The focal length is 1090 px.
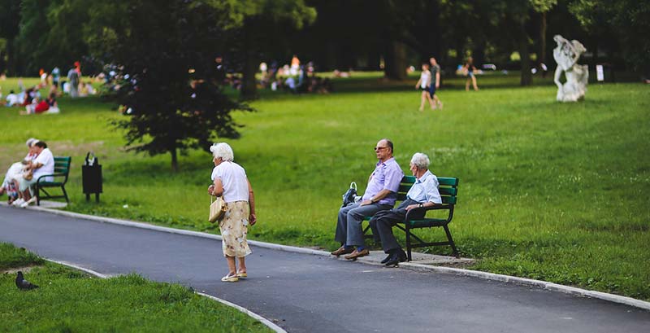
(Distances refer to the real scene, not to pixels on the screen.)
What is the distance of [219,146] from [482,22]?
175 feet

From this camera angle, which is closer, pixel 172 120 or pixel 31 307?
pixel 31 307

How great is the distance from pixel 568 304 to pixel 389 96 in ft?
134

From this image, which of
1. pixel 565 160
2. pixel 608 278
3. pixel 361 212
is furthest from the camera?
pixel 565 160

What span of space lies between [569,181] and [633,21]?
3447 mm

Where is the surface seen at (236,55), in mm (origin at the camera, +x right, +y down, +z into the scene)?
(-2422, -3008, 29719)

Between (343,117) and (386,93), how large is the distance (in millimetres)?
15401

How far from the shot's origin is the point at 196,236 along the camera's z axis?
56.4 ft

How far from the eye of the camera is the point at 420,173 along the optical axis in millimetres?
14047

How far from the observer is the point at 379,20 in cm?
6062

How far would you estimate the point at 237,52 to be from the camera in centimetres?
2981

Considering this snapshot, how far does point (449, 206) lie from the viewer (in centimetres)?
1409

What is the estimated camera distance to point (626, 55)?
20703 mm

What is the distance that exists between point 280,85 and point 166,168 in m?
37.9

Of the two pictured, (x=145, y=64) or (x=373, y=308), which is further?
(x=145, y=64)

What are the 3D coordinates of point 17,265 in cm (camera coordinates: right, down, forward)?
(-389, 124, 1380)

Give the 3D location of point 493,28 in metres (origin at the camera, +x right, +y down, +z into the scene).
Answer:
(10.30, -8.39, 66.69)

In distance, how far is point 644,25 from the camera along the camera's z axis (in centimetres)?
1992

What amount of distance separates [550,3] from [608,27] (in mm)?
31114

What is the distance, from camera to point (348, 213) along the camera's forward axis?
14.2 m

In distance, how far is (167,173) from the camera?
29359mm

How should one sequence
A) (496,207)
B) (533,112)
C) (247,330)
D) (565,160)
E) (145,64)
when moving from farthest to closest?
(533,112) > (145,64) > (565,160) > (496,207) > (247,330)

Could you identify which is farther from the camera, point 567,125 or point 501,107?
point 501,107
